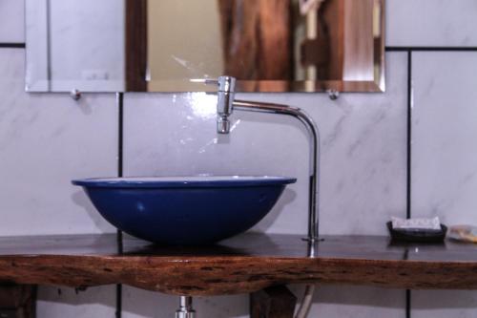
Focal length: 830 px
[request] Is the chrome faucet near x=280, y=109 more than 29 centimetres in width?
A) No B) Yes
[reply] A) No
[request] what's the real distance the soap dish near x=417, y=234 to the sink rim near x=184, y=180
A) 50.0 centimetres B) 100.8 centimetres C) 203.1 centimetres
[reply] A) 50.0 centimetres
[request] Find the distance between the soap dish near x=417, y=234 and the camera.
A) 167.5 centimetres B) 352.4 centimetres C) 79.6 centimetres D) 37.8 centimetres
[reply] A) 167.5 centimetres
